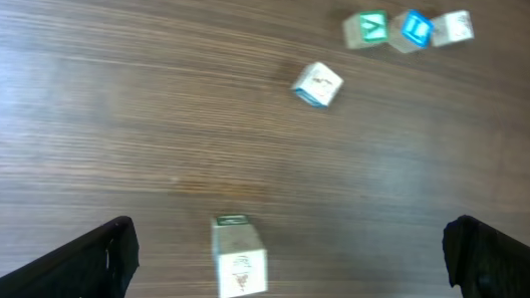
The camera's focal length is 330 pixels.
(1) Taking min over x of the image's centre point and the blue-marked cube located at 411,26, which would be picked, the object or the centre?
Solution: The centre
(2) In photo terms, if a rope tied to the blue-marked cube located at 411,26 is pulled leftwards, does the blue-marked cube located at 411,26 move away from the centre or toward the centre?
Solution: Toward the centre
